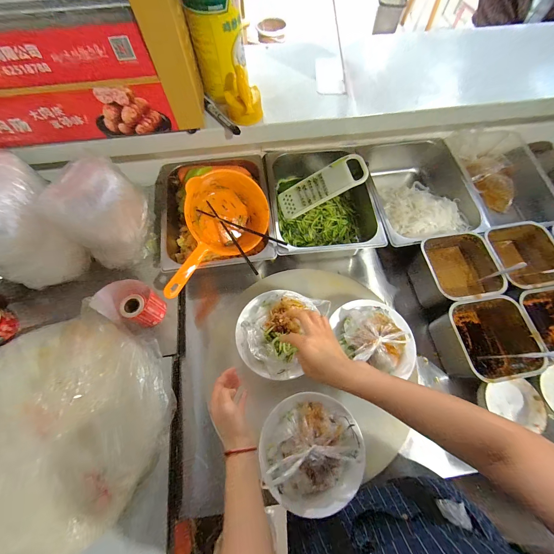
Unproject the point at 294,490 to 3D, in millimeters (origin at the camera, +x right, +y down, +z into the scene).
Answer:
(31, 363, 440)

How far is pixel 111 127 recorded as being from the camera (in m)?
0.503

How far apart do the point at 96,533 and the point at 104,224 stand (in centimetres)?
53.9

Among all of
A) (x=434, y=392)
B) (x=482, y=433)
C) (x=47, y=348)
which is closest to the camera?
(x=482, y=433)

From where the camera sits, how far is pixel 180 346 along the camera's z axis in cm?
61.5

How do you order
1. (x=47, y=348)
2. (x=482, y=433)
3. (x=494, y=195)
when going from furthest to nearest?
(x=494, y=195) > (x=47, y=348) > (x=482, y=433)

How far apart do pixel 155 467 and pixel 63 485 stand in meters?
0.136

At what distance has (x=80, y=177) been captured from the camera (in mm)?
465

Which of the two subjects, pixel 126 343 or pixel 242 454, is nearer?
pixel 242 454

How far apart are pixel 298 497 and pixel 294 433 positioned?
0.100 metres

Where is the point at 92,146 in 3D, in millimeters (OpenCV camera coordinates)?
(-394, -279, 569)

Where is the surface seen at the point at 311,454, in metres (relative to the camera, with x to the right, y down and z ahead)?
(0.058, 0.290, 0.424)

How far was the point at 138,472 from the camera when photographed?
470mm

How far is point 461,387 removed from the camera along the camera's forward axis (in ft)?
1.827

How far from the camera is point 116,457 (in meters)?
0.460

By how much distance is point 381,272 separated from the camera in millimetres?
727

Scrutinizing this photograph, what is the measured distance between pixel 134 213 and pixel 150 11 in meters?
0.332

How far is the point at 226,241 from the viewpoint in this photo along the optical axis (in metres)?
0.683

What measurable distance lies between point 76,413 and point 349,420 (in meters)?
0.485

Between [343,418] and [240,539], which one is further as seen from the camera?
[343,418]

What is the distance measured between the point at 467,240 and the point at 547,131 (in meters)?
0.608

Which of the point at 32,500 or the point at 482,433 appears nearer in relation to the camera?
the point at 482,433

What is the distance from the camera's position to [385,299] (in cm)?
72.0
